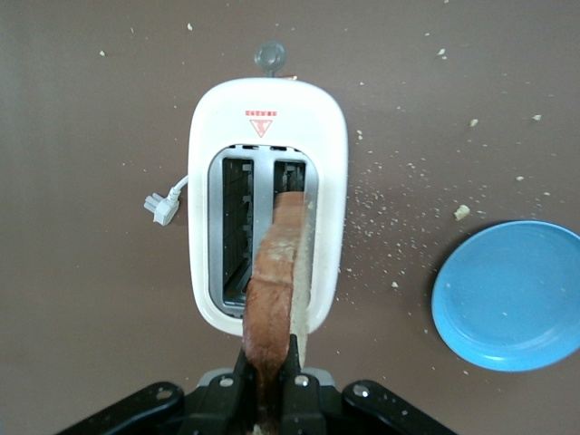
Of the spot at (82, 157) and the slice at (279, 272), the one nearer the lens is the slice at (279, 272).
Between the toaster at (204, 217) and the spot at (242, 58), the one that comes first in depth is the toaster at (204, 217).
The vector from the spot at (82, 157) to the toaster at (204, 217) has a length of 0.278 m.
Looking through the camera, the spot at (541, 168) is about 0.404 m away.
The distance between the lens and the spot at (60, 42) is 0.424 m.
